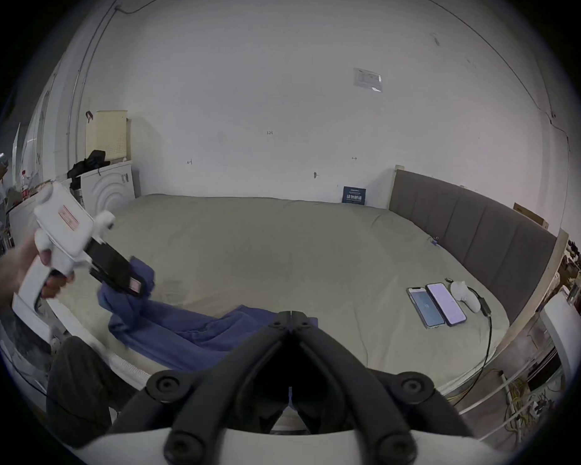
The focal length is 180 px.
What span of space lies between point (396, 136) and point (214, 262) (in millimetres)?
1416

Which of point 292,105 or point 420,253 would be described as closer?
point 420,253

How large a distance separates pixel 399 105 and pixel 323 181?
87.0 centimetres

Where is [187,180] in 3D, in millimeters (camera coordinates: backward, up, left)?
(-1249, 423, 836)

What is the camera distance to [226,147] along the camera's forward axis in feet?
3.766

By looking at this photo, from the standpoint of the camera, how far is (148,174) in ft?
4.013

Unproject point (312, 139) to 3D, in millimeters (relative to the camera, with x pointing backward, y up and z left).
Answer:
(-1117, 640, -152)

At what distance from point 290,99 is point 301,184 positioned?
62.7cm

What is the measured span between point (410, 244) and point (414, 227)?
0.218 meters

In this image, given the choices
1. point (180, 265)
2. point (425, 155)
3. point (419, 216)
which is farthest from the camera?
point (425, 155)

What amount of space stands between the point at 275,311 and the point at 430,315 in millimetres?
396

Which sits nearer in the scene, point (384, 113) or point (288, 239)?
point (288, 239)

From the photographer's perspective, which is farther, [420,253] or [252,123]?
[252,123]

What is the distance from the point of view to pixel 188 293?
0.371 meters

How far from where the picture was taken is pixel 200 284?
404mm

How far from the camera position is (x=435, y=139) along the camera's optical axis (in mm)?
1013

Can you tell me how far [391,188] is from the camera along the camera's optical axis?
120.5 cm

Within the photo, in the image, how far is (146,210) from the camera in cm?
86.1

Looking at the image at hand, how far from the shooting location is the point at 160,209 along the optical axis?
0.891 m

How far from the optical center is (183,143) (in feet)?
3.691

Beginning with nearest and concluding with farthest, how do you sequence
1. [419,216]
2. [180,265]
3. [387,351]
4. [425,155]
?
1. [387,351]
2. [180,265]
3. [419,216]
4. [425,155]

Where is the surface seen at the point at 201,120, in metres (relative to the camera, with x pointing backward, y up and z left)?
(-1.055, 0.839, 0.667)

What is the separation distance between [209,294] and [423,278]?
626 mm
